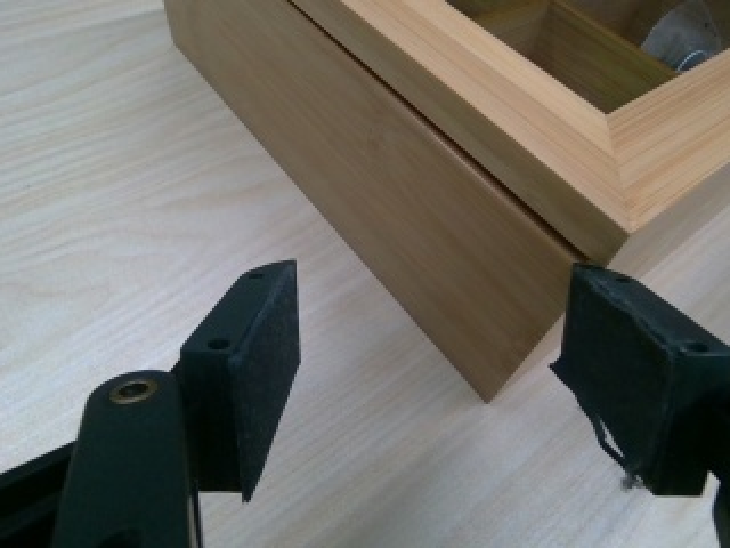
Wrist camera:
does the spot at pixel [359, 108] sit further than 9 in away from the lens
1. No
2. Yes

1. No

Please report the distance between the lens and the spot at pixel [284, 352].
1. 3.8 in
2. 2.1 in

1. 3.8 in

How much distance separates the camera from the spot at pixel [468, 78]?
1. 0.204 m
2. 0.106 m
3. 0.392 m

2. 0.106 m

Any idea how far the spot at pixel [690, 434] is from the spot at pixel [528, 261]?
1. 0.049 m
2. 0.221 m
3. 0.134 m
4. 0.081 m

1. 0.049 m

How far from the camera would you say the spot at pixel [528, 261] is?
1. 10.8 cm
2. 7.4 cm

1. 10.8 cm

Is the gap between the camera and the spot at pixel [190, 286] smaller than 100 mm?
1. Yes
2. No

2. No

